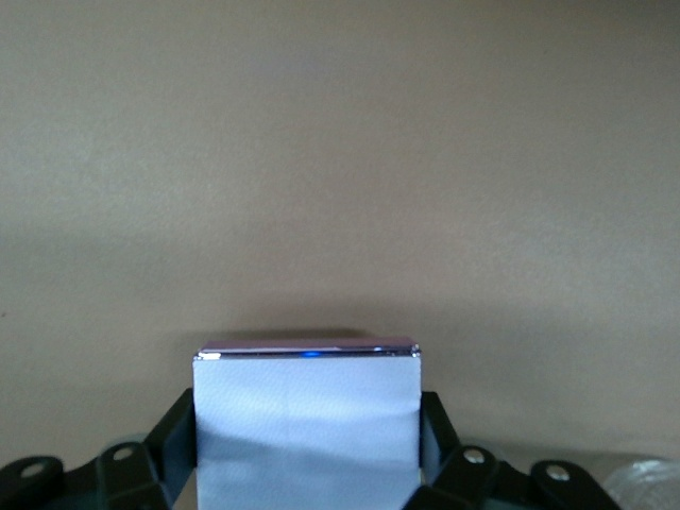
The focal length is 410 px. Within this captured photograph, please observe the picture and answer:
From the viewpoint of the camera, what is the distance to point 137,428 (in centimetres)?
16.4

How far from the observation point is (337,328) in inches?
6.70

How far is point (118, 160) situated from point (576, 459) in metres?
0.231

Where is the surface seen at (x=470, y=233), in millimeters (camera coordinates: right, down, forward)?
(54, -10, 174)

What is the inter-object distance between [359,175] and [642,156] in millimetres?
126

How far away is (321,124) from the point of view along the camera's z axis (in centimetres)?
16.9

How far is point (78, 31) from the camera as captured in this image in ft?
0.530

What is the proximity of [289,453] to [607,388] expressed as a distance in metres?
0.141

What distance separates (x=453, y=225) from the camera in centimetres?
17.4

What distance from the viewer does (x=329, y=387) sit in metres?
0.138

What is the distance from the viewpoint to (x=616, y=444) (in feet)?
0.589

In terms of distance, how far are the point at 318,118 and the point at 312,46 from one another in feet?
0.098

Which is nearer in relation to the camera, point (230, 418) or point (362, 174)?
point (230, 418)

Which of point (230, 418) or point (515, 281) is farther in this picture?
point (515, 281)

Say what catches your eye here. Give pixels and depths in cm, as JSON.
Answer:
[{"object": "phone", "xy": [306, 394], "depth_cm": 13.8}]

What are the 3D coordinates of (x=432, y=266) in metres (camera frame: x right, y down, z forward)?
(0.038, 0.004, 0.173)

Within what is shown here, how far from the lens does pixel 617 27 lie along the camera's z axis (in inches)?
7.02
